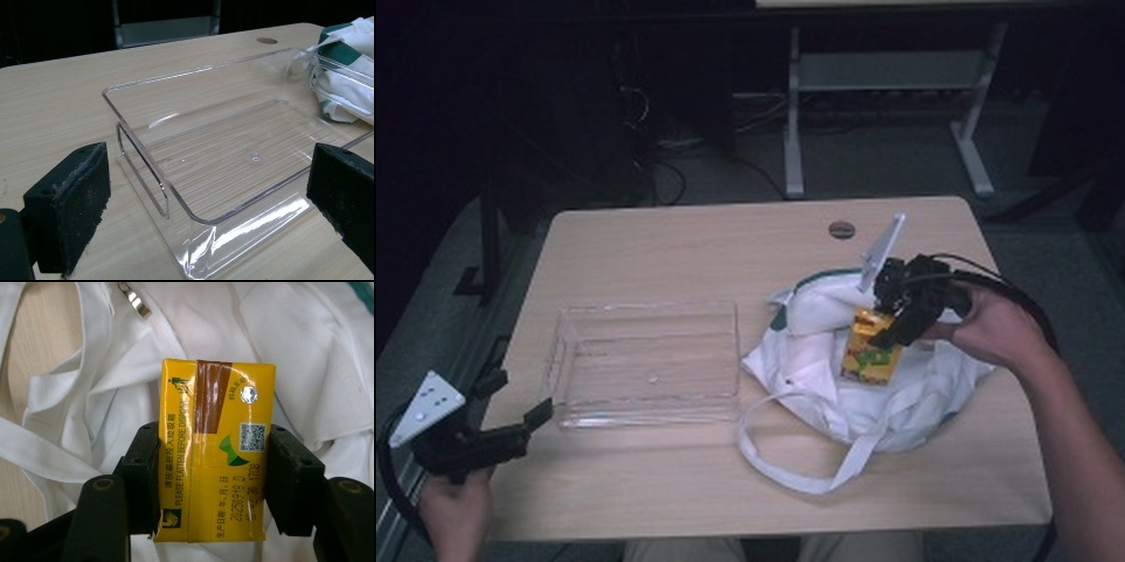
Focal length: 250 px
camera range to the spot at pixel <306, 441>: 193 millimetres
the yellow drink carton at pixel <213, 451> distance to camera: 76 millimetres
range the spot at pixel <207, 309> to the yellow drink carton at pixel <213, 451>: 173 millimetres
the spot at pixel <299, 543> ↔ the spot at pixel <40, 363> distance: 259 millimetres
the spot at pixel <40, 363> z distance from camera: 218 millimetres
the spot at pixel <299, 543> depth: 194 millimetres
the spot at pixel <284, 373> depth estimate: 205 millimetres
viewer distance to the spot at pixel <236, 311>: 218 millimetres
